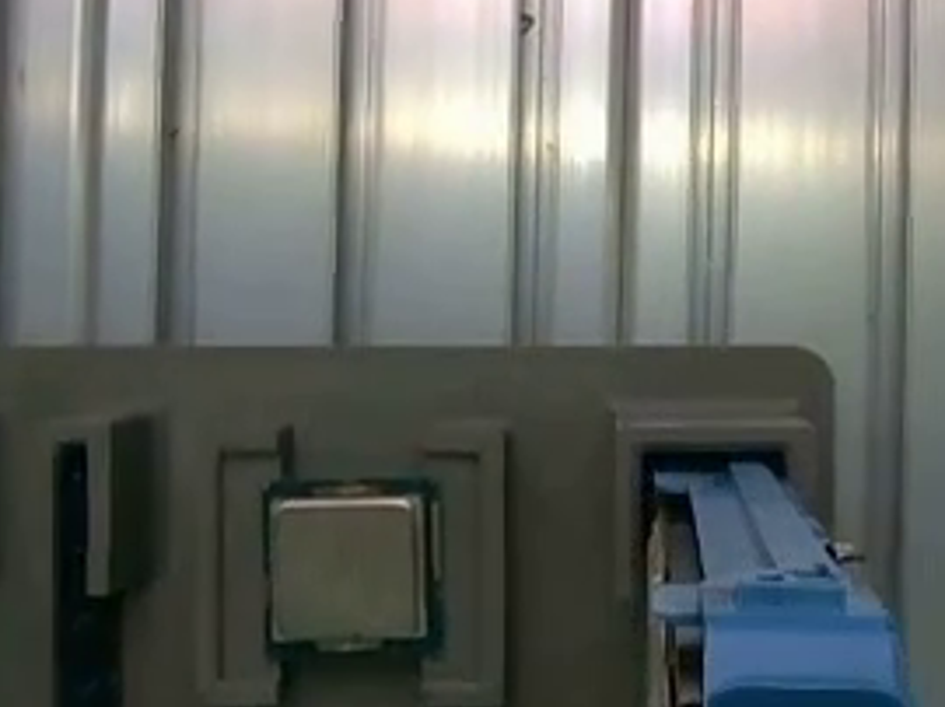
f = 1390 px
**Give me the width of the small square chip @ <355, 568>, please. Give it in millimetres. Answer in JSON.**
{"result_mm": 33}

